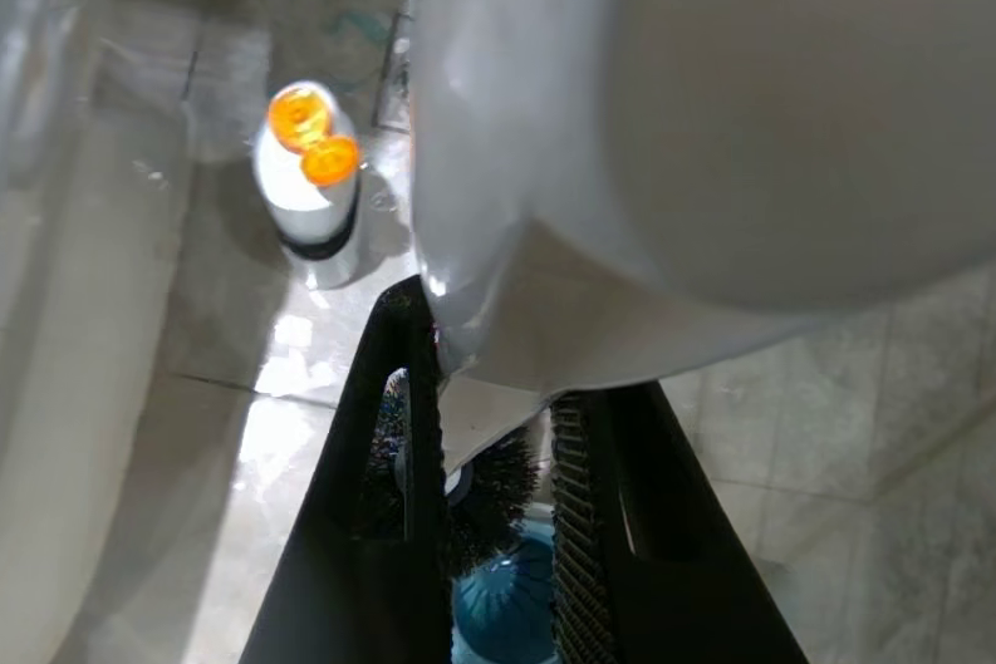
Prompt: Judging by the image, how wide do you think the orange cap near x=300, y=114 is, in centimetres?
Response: 3.1

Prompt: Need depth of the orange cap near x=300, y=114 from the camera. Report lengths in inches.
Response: 16.4

